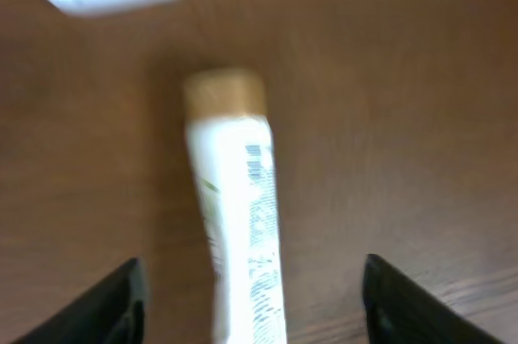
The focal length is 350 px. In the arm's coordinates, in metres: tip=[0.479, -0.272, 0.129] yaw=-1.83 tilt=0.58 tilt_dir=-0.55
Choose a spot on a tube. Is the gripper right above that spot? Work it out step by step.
Tube: at (228, 126)
Going straight down, the gripper lands at: (224, 235)
Gap right in the picture ≈ 0.001 m
Gap up in the picture ≈ 0.055 m
Picture right, in the arm's axes = (cos(yaw), sin(yaw)) = (cos(-1.83), sin(-1.83)) = (-0.256, -0.967)
Picture up, in the arm's axes = (-sin(yaw), cos(yaw)) = (0.967, -0.256)
Move = gap right * picture right + gap up * picture up = 0.001 * (-0.256, -0.967) + 0.055 * (0.967, -0.256) = (0.053, -0.015) m
Target = tip + move = (0.479, -0.272) + (0.053, -0.015) = (0.532, -0.287) m
Length of the move = sqrt(0.053^2 + (-0.015)^2) = 0.055 m
Lined up (within 0.02 m)? 0.055 >= 0.02, so no
